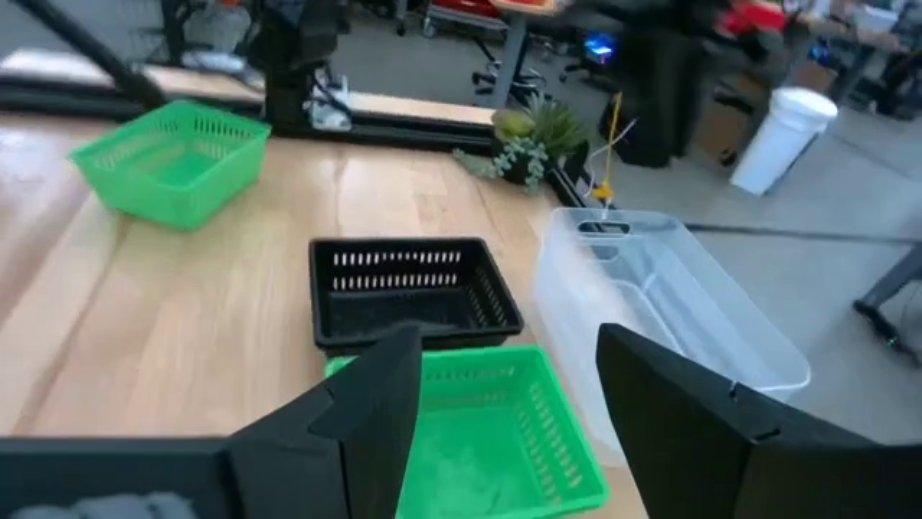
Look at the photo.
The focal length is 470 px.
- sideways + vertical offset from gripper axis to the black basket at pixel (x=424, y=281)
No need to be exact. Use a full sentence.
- In the gripper's frame, pointing the fingers straight at the black basket at pixel (x=424, y=281) calls for a shift of 5 cm left and 11 cm down.
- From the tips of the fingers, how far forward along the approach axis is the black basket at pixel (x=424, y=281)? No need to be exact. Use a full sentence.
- The along-axis distance from the fingertips to the black basket at pixel (x=424, y=281) works out to 30 cm.
